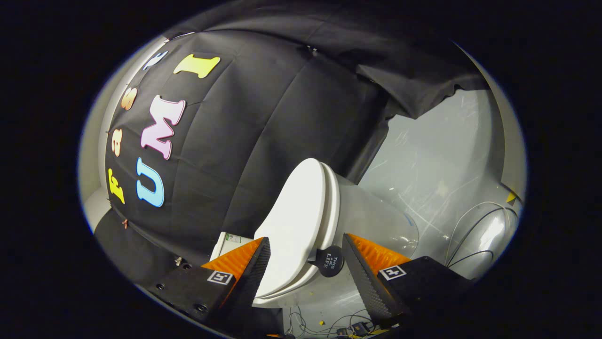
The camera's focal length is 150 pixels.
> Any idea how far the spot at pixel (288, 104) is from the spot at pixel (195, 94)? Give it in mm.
Just about 469 mm.
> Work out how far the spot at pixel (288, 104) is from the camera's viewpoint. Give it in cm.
The spot at pixel (288, 104) sits about 61.2 cm away.
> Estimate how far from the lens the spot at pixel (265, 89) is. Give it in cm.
56.5 cm or so.
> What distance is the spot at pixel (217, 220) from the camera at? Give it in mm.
The depth is 719 mm.
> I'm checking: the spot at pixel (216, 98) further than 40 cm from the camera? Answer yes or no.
Yes.
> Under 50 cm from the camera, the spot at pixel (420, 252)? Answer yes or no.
Yes.
